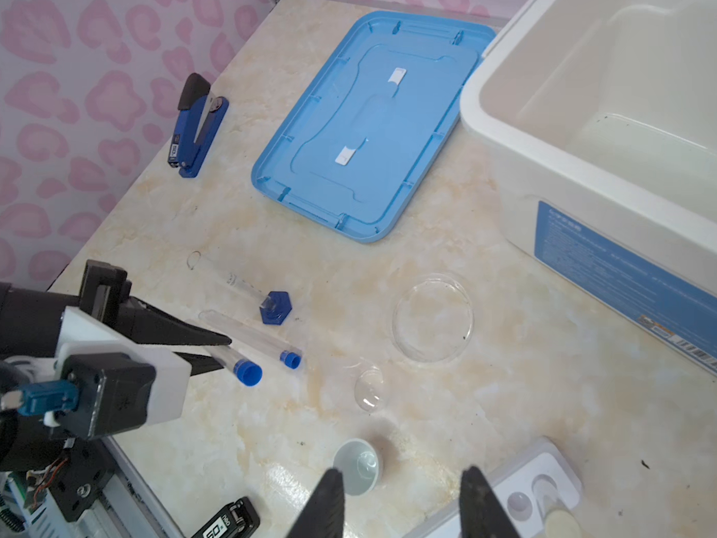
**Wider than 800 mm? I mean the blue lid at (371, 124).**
no

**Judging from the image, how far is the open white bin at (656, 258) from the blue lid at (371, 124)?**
385 mm

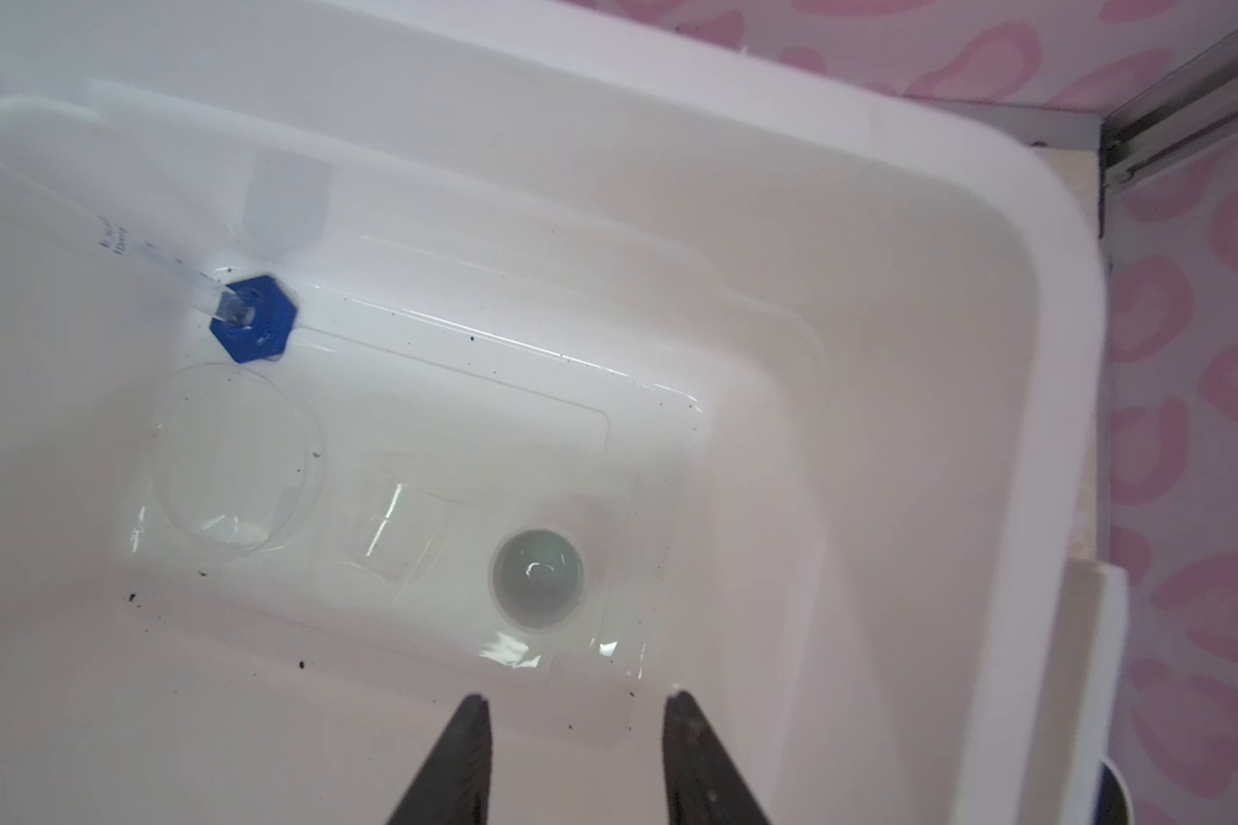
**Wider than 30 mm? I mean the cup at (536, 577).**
yes

